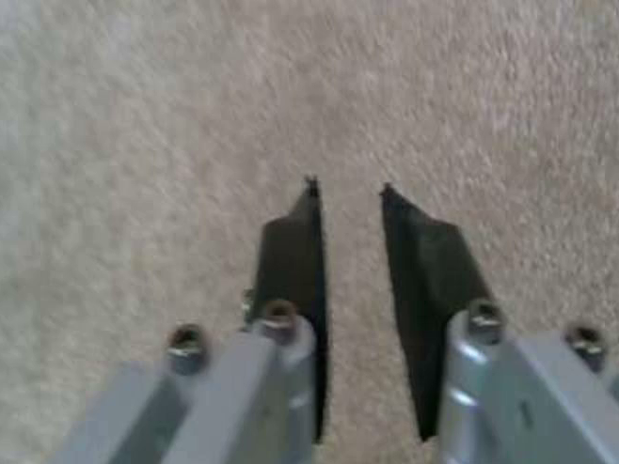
distant one of the spot at (529, 78), the spot at (144, 67):
The spot at (144, 67).
camera-to-spot at (15, 326) distance:
24 cm.
the spot at (519, 254) depth (from camera):
20 cm.
the spot at (196, 82) distance from viewpoint:
24 cm.
